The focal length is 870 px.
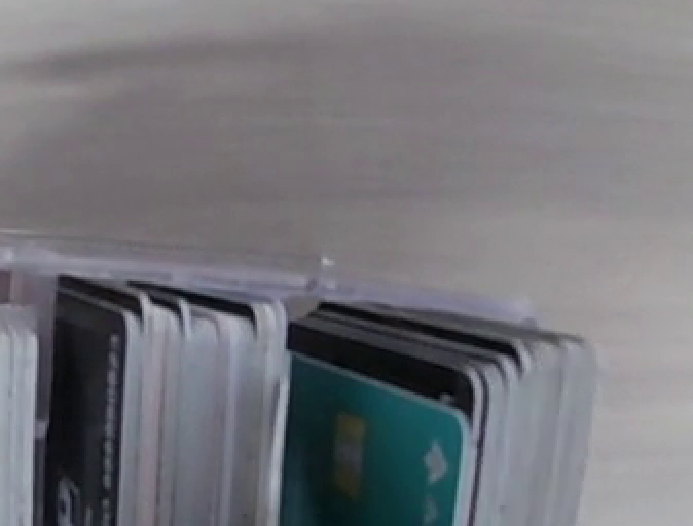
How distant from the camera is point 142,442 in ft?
0.322

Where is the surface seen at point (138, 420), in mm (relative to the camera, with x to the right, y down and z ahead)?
(-24, 18, 98)

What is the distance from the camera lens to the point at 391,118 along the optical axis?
0.171 meters

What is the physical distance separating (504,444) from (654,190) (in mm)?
107

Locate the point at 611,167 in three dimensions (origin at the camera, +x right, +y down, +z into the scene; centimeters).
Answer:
(5.6, -2.1, 17.6)

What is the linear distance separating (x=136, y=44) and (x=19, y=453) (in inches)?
3.56

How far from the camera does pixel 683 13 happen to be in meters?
0.177

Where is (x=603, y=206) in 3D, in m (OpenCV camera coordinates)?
(0.054, -0.013, 0.176)

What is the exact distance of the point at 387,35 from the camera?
171mm

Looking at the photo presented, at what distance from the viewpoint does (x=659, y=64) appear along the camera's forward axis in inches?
6.95

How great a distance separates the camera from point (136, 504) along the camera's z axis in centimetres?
9.8

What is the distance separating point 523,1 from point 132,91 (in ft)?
0.270

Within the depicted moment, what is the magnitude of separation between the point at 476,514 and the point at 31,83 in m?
0.125

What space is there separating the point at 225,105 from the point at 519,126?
0.059 m

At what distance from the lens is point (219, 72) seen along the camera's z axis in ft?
0.551

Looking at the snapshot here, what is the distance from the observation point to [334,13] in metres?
0.170

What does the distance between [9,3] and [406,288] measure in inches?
3.95

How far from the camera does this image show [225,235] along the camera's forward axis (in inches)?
6.64
